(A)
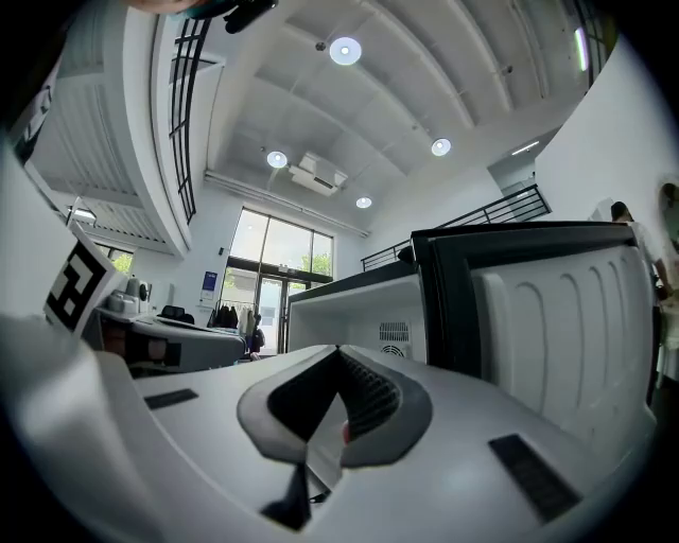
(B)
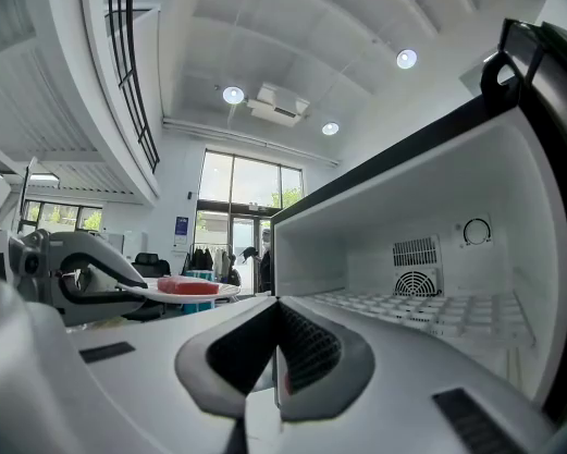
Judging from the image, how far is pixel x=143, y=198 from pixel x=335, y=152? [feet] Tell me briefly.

Measured point to point, pixel x=143, y=198 and pixel x=335, y=152 are 19.2 ft apart.

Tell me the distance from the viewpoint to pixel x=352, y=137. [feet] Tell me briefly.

The distance between the lens and pixel x=352, y=137 is 15.3 ft.

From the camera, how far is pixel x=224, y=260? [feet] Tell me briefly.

Pixel x=224, y=260 lies at roughly 11.9 ft from the camera.

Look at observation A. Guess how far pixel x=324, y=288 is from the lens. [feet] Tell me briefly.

The camera sees pixel x=324, y=288 at a depth of 1.0 ft.

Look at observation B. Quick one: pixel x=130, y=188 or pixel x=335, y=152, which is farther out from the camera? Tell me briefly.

Out of pixel x=335, y=152 and pixel x=130, y=188, the one further from the camera is pixel x=335, y=152.

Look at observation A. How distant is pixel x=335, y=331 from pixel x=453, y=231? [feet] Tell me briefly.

Between pixel x=453, y=231 and pixel x=335, y=331, the distance is 1.5 ft.

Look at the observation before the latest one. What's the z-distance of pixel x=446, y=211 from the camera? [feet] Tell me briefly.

Pixel x=446, y=211 lies at roughly 12.2 ft from the camera.

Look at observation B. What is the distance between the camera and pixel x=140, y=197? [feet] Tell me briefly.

Pixel x=140, y=197 lies at roughly 9.1 ft from the camera.

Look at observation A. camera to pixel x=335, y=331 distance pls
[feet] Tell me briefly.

The distance between the lens and pixel x=335, y=331 is 1.6 ft.

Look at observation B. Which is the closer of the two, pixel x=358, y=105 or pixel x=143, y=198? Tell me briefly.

Of pixel x=143, y=198 and pixel x=358, y=105, the one nearer the lens is pixel x=143, y=198.

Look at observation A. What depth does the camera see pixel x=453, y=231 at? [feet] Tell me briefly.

Along the camera's viewing axis, pixel x=453, y=231 is 0.4 ft out.

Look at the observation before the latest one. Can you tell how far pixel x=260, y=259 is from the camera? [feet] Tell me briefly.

Relative to the camera, pixel x=260, y=259 sits at a depth of 13.4 ft.

